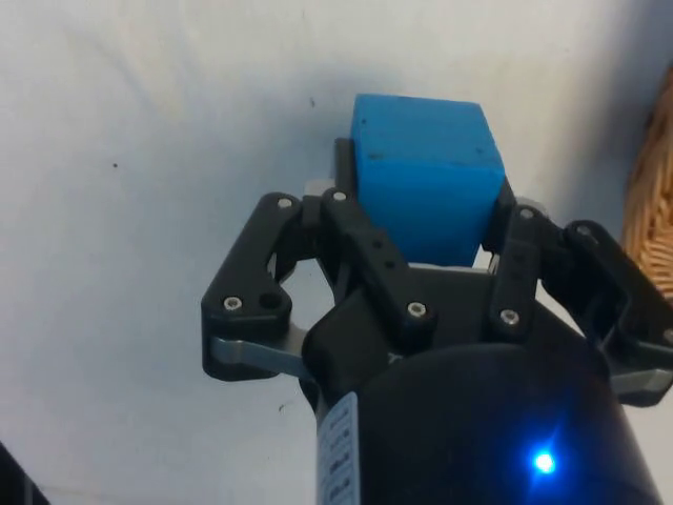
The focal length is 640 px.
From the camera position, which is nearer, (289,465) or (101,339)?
(101,339)

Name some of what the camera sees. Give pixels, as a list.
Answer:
- blue cube (426, 175)

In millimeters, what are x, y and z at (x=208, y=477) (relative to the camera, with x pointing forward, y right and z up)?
(542, -109, -180)

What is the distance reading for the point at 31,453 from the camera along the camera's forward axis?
1.690 feet

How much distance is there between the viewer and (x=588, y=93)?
32.6 centimetres

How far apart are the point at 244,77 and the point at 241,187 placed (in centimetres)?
6.5

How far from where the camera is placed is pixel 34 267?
1.288ft

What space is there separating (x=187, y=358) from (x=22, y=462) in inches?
7.61

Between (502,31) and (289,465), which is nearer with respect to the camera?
(502,31)

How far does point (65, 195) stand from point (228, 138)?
10.0 cm

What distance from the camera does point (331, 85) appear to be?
1.053ft

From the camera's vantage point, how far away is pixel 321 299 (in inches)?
16.27

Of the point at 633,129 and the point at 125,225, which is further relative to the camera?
the point at 125,225

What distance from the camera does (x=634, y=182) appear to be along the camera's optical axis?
0.34 m

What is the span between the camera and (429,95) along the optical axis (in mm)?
325

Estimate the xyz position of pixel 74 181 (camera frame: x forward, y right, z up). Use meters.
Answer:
(0.354, -0.145, 0.045)

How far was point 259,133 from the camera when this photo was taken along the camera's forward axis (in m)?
0.34

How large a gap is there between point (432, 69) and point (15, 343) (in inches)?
12.79
